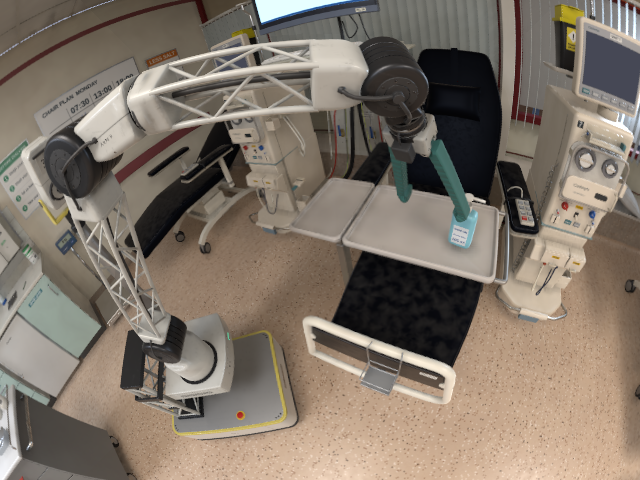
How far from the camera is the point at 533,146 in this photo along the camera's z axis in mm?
1701

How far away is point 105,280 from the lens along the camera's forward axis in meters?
0.484

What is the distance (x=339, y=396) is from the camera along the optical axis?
1253 mm

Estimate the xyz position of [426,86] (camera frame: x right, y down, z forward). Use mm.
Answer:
(131, -188, 266)

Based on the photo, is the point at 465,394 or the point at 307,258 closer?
the point at 465,394

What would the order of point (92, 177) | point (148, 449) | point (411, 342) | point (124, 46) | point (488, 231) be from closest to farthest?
point (92, 177) → point (488, 231) → point (411, 342) → point (148, 449) → point (124, 46)

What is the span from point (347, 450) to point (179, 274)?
201.6cm

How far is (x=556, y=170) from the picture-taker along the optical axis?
81.6 cm

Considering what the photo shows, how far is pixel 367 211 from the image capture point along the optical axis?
95.3 centimetres

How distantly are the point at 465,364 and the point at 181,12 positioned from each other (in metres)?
4.344

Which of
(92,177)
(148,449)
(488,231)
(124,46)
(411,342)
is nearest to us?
(92,177)

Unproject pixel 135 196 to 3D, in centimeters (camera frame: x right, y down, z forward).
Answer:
(-206.5, -48.7, 240.5)

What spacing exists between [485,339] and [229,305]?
1766 mm

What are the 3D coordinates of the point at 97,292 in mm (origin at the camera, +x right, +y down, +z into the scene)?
(-2492, 588, 2153)

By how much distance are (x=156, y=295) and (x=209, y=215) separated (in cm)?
185.9

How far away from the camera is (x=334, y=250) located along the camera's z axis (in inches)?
80.41

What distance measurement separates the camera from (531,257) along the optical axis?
3.450 ft

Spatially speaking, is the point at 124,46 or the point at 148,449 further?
the point at 124,46

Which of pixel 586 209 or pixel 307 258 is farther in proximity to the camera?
pixel 307 258

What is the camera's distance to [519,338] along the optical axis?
47.04 inches

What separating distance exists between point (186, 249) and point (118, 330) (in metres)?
1.091

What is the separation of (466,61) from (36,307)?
352.7cm

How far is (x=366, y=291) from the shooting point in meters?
1.032
